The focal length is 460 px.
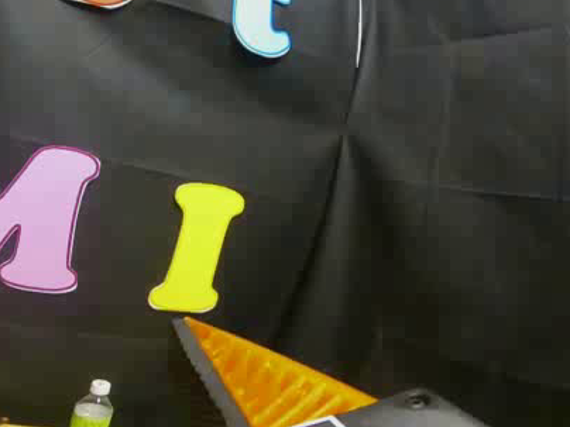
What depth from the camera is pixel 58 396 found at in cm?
77.6

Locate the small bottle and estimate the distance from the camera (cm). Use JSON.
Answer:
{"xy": [85, 423], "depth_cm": 59.5}

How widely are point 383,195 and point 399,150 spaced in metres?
0.12

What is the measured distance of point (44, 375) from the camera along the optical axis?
75.4 cm

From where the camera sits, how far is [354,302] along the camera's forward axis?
1.03 meters

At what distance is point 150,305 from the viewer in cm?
85.3

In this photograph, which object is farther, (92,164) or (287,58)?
(287,58)

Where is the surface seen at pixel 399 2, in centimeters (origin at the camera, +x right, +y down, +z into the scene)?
(34.6, -56.2, 105.0)

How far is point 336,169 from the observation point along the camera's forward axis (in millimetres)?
1068

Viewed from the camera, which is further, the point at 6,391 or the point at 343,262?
the point at 343,262

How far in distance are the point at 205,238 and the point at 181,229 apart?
5.7 cm

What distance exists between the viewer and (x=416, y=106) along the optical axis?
1.00 metres

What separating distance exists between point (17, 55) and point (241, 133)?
465mm

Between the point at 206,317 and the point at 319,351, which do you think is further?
the point at 319,351

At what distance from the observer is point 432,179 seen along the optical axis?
0.96 metres

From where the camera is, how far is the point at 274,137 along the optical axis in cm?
95.9

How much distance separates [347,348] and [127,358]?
479 mm

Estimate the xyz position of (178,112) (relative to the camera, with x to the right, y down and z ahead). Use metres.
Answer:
(-0.195, -0.217, 0.830)
